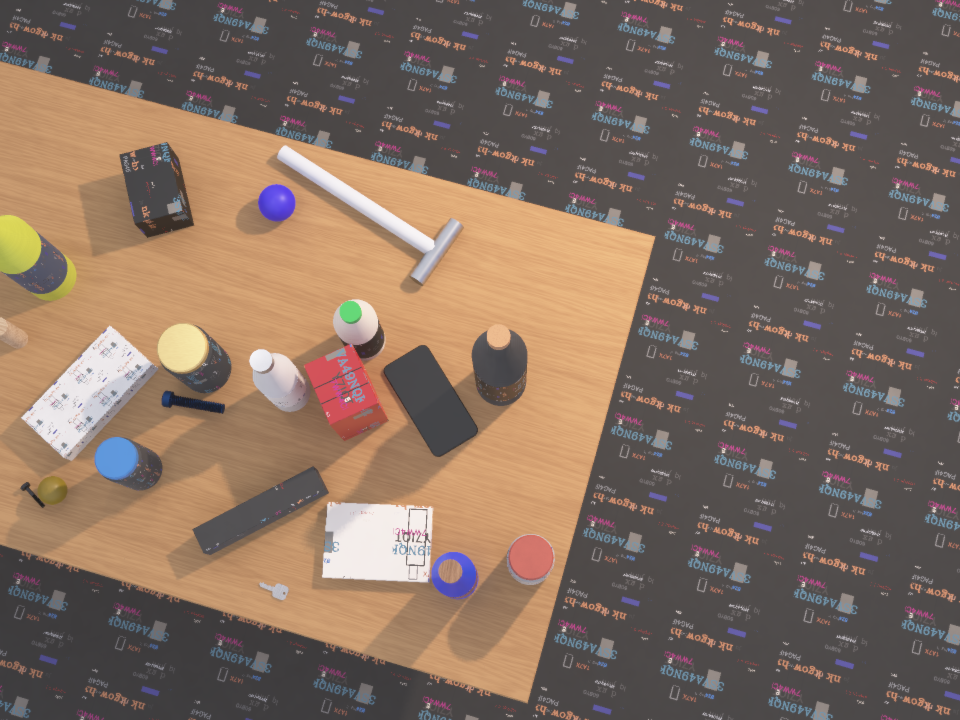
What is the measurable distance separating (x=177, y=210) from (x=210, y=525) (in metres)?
0.472

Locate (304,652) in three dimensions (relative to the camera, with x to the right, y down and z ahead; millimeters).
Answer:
(-335, 558, 2444)

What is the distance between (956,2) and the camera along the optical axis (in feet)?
8.812

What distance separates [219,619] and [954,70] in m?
1.857

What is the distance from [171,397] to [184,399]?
0.065 ft

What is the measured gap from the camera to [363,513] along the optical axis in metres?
1.865

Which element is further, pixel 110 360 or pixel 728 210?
pixel 728 210

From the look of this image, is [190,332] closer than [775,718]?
Yes

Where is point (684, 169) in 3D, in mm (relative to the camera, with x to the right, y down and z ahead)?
(419, -391, 2625)

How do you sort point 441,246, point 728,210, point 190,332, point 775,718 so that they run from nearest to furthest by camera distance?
point 190,332 → point 441,246 → point 775,718 → point 728,210

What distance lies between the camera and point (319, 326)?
6.382 ft

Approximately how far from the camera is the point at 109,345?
190.9 centimetres

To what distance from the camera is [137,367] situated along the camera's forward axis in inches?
74.84

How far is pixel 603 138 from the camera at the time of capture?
264.4 centimetres

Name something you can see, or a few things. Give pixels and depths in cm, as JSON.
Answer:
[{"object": "phone", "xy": [430, 400], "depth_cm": 190.9}, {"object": "box", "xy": [346, 392], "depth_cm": 176.7}]

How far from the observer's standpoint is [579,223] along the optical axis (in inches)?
77.50

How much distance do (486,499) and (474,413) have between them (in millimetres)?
130

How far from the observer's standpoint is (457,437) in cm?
189.6
